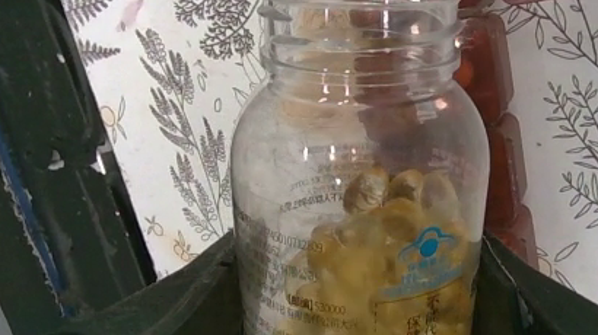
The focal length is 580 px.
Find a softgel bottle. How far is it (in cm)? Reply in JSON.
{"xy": [360, 160], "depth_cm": 9.6}
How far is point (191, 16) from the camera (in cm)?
20.3
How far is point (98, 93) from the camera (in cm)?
23.4
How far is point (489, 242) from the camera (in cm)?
12.5
